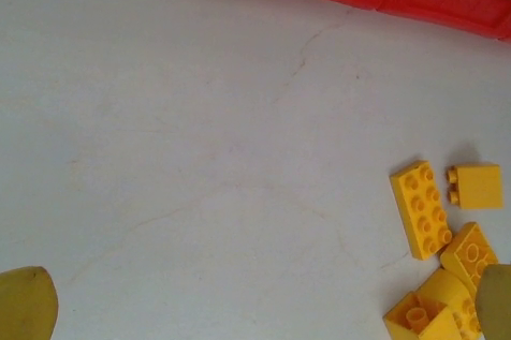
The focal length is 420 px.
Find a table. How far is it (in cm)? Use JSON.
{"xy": [129, 143], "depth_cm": 21.4}
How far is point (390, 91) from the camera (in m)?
0.297
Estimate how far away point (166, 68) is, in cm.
22.5
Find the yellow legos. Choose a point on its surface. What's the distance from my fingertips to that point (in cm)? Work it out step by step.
Where the fingertips would meet: pixel (265, 288), depth ~ 9.4 cm
Yellow legos: pixel (421, 209), depth ~ 28.9 cm
Ahead = object depth - fingertip depth = 28.9 - 9.4 = 19.5 cm
Right of the fingertips ~ 11.0 cm
Down from the fingertips ~ 1.9 cm
Total distance = sqrt(ahead**2 + right**2 + down**2) = sqrt(19.5**2 + 11.0**2 + 1.9**2) = 22.5 cm
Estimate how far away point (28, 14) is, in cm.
19.6
